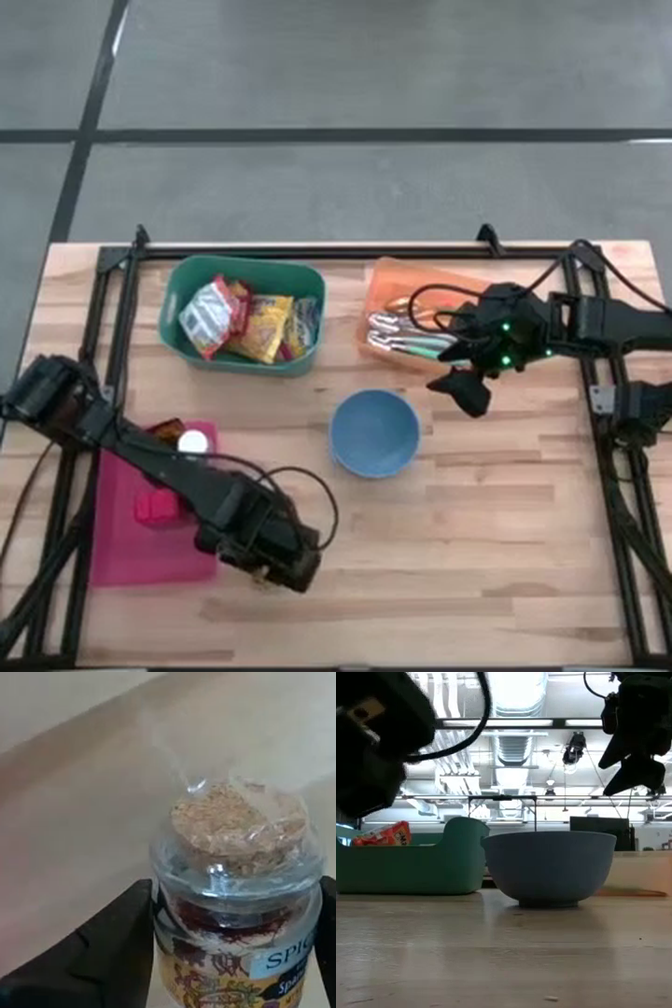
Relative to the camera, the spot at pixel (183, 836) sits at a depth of 8.0 cm.
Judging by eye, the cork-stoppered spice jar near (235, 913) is 7.7 cm from the camera.
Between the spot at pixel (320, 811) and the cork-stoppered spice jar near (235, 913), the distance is 5.7 cm.
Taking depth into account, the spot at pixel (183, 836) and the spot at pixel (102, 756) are 3.3 cm apart.
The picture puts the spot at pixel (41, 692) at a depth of 8.7 cm.
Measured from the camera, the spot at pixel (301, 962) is 8.9 cm away.
